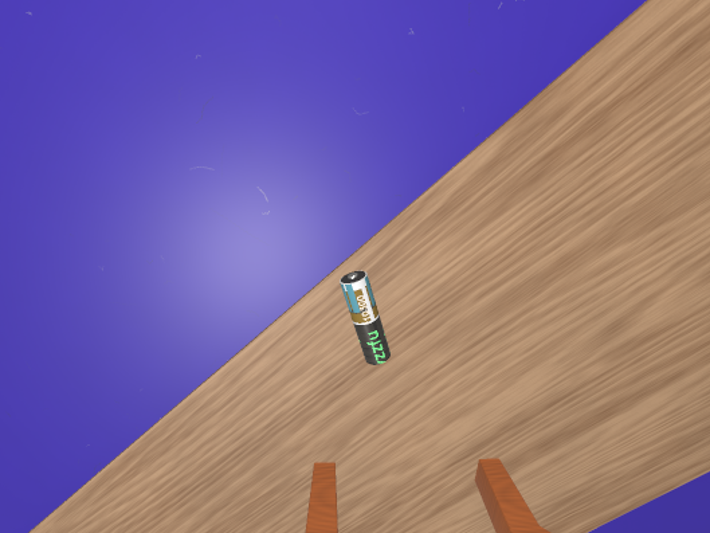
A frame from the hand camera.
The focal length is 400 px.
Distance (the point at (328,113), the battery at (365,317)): 97 mm
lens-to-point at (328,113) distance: 182 mm
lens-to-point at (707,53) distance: 181 mm
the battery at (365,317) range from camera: 202 mm
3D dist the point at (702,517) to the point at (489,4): 372 mm
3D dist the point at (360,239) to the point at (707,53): 165 mm
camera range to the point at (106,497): 259 mm
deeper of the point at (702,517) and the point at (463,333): the point at (702,517)
